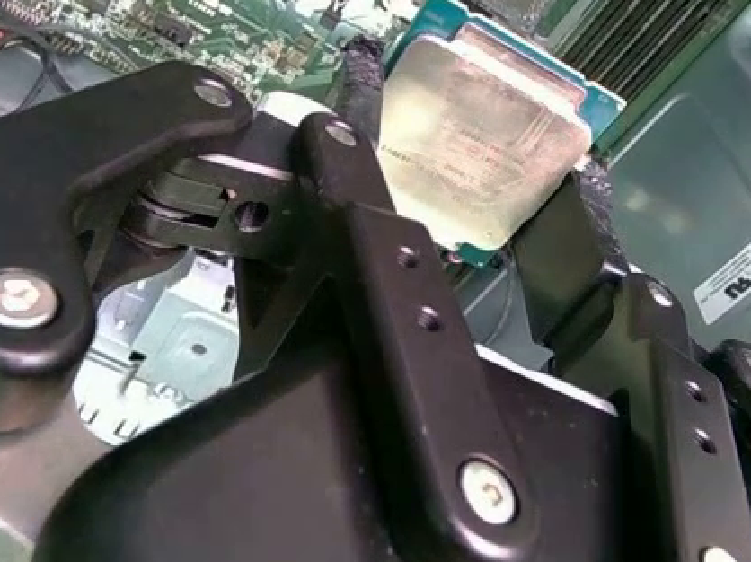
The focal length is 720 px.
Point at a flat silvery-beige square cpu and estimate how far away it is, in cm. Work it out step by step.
Location: (466, 121)
Edges: (385, 67), (554, 189)
Size in the image = sqrt((554 - 385)**2 + (189 - 67)**2) = 208 px
Actual size ~ 4.3 cm
Distance from the camera = focal length * actual size / size in the image = 720 * 4.3 / 208 = 14.9 cm
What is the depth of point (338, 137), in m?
0.110
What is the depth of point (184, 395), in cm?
30.8
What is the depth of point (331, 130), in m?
0.111
